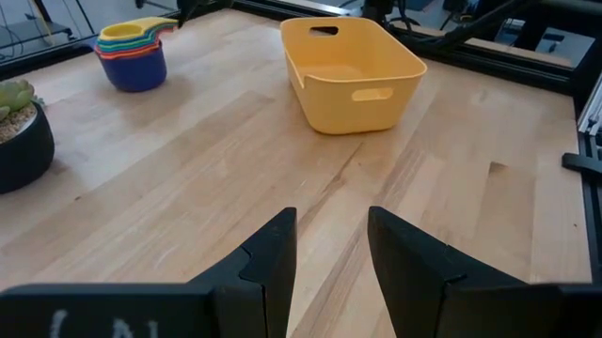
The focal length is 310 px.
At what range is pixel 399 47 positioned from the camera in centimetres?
39.7

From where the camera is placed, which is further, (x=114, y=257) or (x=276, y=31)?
(x=276, y=31)

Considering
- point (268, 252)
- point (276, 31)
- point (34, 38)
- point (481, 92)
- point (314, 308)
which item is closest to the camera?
point (268, 252)

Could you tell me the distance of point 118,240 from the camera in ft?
0.834

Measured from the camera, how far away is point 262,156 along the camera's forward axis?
0.342m

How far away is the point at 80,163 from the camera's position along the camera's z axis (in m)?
0.319

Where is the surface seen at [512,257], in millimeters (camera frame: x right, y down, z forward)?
(181, 74, 261)

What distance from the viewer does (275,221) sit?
9.3cm

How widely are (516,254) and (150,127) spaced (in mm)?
410

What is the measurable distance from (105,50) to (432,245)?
46.0cm

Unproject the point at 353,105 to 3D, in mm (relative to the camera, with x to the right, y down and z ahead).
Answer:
(55, -74, 337)

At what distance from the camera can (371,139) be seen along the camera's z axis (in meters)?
0.374

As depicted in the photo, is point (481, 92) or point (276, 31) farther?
point (276, 31)

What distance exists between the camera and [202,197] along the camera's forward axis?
0.293 meters

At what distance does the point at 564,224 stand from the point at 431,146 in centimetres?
15.0

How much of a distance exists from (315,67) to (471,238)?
1.122 feet

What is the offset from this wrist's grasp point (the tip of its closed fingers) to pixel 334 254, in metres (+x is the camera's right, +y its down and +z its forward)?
(0.016, 0.050, 0.145)

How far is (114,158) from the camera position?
1.074 feet

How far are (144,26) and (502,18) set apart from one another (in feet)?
1.722

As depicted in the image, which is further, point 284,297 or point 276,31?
point 276,31

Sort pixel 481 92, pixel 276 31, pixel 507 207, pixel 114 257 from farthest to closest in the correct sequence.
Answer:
pixel 276 31, pixel 481 92, pixel 507 207, pixel 114 257

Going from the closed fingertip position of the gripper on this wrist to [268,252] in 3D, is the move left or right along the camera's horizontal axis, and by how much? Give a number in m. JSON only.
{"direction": "left", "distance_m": 0.018}

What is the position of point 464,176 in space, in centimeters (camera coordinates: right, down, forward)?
(17.8, 0.4, 33.6)

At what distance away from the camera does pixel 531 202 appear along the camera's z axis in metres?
0.313

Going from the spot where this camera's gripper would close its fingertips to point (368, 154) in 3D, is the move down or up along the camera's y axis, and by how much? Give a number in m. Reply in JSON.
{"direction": "up", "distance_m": 0.040}

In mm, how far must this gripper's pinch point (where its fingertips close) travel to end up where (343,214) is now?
181

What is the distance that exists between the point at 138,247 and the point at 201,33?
1.617ft
